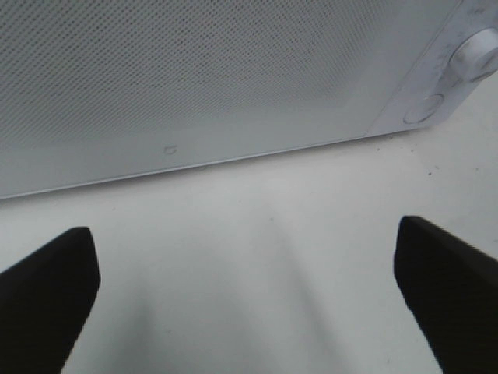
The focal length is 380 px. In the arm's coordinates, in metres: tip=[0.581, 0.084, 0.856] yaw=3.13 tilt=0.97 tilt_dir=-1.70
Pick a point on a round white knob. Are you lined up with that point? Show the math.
Round white knob: at (475, 61)
Spot straight below the gripper: (203, 346)
Offset right in the image ≈ 0.165 m
Offset up in the image ≈ 0.170 m
Image right, in the arm's axes = (cos(yaw), sin(yaw)) = (cos(3.13), sin(3.13)) = (-1.000, 0.012)
Image up, in the arm's axes = (-sin(yaw), cos(yaw)) = (-0.012, -1.000)
Move = offset right * image right + offset up * image up = 0.165 * (-1.000, 0.012) + 0.170 * (-0.012, -1.000) = (-0.167, -0.168) m
Goal = tip + move = (0.581, 0.084) + (-0.167, -0.168) = (0.414, -0.084) m
Distance to move = sqrt((-0.167)^2 + (-0.168)^2) = 0.237 m
Lined up (within 0.02 m)? 0.237 >= 0.02, so no
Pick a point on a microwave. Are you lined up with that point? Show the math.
Microwave: at (123, 89)
Spot straight below the gripper: (203, 346)
Offset right in the image ≈ -0.058 m
Offset up in the image ≈ 0.104 m
Image right, in the arm's axes = (cos(yaw), sin(yaw)) = (cos(3.13), sin(3.13)) = (-1.000, 0.012)
Image up, in the arm's axes = (-sin(yaw), cos(yaw)) = (-0.012, -1.000)
Move = offset right * image right + offset up * image up = -0.058 * (-1.000, 0.012) + 0.104 * (-0.012, -1.000) = (0.057, -0.105) m
Goal = tip + move = (0.581, 0.084) + (0.057, -0.105) = (0.638, -0.021) m
Distance to move = sqrt(0.057^2 + (-0.105)^2) = 0.119 m
Lined up (within 0.02 m)? 0.119 >= 0.02, so no
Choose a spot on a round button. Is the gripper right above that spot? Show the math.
Round button: at (422, 111)
Spot straight below the gripper: (203, 346)
Offset right in the image ≈ 0.173 m
Offset up in the image ≈ 0.187 m
Image right, in the arm's axes = (cos(yaw), sin(yaw)) = (cos(3.13), sin(3.13)) = (-1.000, 0.012)
Image up, in the arm's axes = (-sin(yaw), cos(yaw)) = (-0.012, -1.000)
Move = offset right * image right + offset up * image up = 0.173 * (-1.000, 0.012) + 0.187 * (-0.012, -1.000) = (-0.175, -0.185) m
Goal = tip + move = (0.581, 0.084) + (-0.175, -0.185) = (0.406, -0.101) m
Distance to move = sqrt((-0.175)^2 + (-0.185)^2) = 0.255 m
Lined up (within 0.02 m)? 0.255 >= 0.02, so no
